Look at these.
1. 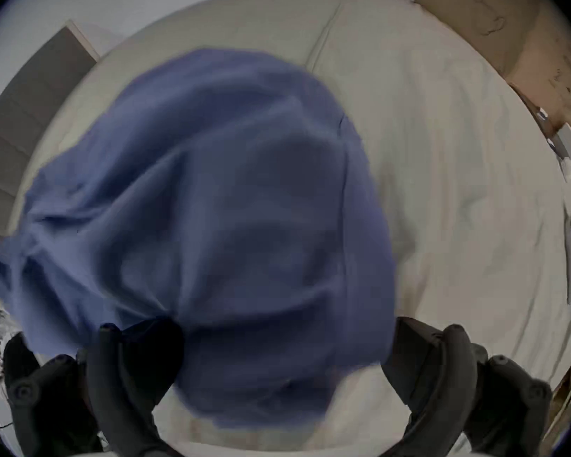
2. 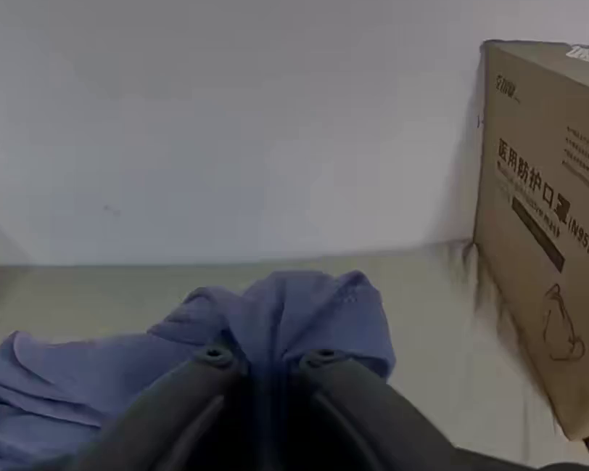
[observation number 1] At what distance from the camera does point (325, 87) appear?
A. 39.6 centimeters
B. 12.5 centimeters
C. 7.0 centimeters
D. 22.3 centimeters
B
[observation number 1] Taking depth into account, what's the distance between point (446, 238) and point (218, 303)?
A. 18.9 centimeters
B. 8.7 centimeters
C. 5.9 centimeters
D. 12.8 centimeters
D
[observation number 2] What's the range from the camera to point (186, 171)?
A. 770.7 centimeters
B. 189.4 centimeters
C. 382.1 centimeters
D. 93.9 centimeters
D
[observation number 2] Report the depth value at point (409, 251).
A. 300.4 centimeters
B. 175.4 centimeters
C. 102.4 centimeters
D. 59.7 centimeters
C
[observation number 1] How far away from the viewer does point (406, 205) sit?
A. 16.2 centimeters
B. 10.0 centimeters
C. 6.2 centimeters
B
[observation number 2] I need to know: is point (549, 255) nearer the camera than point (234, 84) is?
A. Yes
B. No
A
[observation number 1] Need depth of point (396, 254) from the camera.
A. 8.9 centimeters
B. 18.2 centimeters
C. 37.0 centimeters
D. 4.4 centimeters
A
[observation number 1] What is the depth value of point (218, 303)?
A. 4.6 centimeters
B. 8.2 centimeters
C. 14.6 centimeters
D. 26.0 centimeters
B
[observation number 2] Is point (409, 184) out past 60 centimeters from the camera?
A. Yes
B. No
A
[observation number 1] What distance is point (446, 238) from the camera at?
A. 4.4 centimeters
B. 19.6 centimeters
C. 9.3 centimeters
C
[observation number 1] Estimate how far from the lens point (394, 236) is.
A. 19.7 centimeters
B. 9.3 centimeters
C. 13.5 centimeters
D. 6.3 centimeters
B
